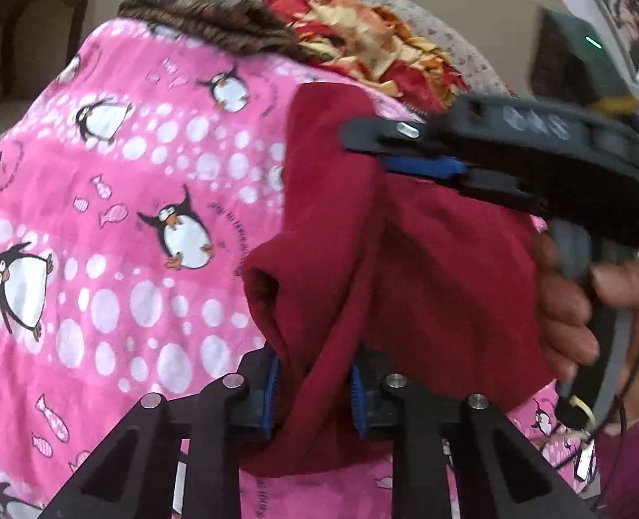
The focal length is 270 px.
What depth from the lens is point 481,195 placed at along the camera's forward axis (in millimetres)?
145

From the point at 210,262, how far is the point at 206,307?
1.14 inches

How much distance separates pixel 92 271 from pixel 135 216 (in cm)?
4.4

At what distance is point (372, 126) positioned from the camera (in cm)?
12.0

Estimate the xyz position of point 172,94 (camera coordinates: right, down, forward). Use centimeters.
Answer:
(-12.5, -14.0, 17.7)

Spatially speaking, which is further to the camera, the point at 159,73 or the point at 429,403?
the point at 159,73

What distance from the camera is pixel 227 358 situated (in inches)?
5.23

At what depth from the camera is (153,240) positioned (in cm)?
14.1

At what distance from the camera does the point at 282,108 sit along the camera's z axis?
0.700 ft

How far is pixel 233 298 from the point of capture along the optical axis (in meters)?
0.153

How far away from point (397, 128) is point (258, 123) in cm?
14.0

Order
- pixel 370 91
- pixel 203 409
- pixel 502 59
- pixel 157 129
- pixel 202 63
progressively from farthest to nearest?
pixel 502 59
pixel 370 91
pixel 202 63
pixel 157 129
pixel 203 409

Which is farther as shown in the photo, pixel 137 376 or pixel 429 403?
pixel 137 376

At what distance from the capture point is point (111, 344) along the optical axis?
0.103m

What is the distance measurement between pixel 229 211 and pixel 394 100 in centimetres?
38.0

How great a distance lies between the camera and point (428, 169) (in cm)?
14.0

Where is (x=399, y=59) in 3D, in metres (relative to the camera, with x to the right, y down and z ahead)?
(0.220, -0.546, 0.578)

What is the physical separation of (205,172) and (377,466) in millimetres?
229

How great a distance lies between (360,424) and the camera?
6.6 cm

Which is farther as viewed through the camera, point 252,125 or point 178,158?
point 252,125

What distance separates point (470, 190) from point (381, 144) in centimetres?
6.7

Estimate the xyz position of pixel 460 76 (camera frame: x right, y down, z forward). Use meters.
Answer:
(0.486, -0.626, 0.692)

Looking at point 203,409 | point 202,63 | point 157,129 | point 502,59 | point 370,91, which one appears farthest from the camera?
point 502,59
